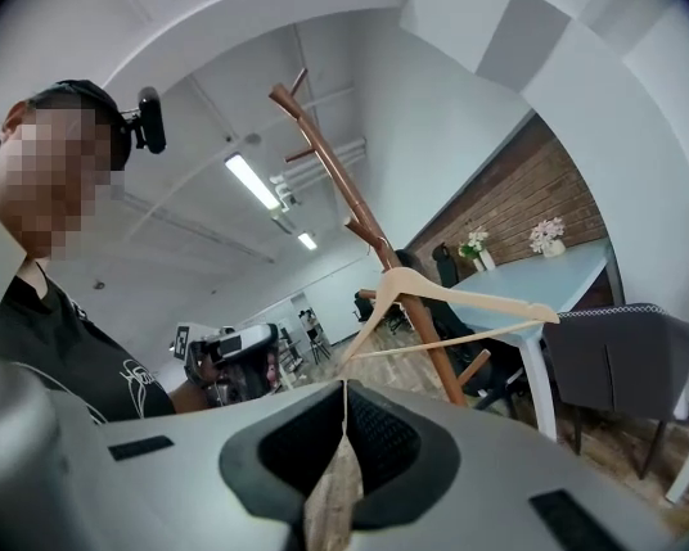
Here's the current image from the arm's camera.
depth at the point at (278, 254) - 5.575 meters
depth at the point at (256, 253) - 4.698 meters
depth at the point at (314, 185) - 3.241 meters
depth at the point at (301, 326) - 5.431 meters
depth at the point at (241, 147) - 1.733 meters
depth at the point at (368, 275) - 5.255 meters
